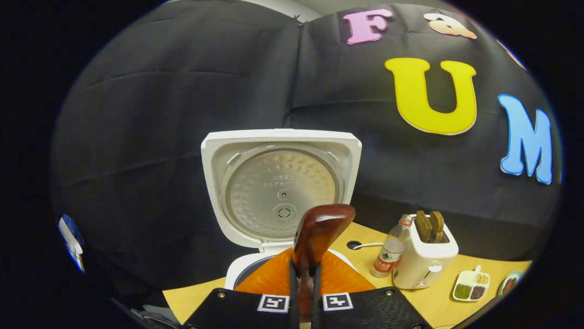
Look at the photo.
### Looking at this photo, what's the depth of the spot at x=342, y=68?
Approx. 25.4 inches

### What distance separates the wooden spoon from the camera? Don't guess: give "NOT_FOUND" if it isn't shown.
Approx. 3.2 inches

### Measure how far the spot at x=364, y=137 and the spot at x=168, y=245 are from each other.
Approx. 42.9 inches

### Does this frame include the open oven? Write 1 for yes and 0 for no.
0

